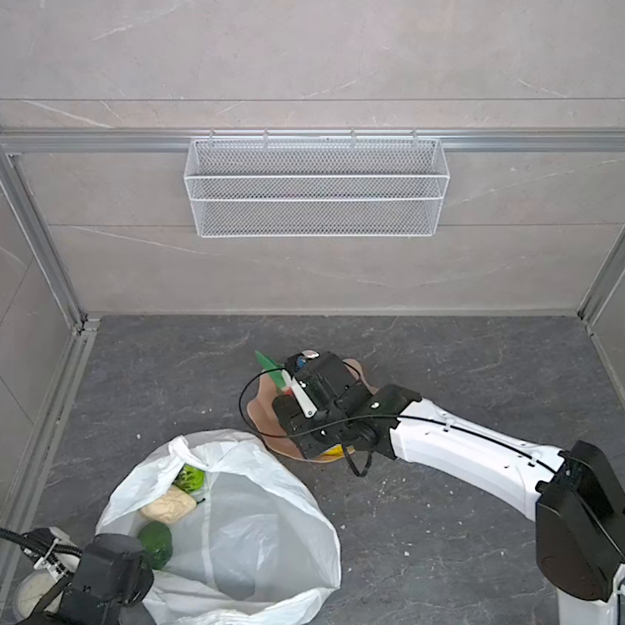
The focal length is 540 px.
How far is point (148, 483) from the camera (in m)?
0.71
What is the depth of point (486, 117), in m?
0.92
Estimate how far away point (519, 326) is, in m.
1.22
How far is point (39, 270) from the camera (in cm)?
111.5
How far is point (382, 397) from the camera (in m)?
0.65
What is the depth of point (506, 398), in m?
1.09
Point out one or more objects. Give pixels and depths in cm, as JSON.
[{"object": "white wire mesh basket", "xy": [329, 194], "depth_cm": 89.8}]
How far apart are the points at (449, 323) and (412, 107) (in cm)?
48.5
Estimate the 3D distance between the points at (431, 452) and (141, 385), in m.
0.70
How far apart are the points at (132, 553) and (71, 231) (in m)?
0.77
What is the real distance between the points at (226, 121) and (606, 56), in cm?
61.6
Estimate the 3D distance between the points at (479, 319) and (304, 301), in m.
0.40
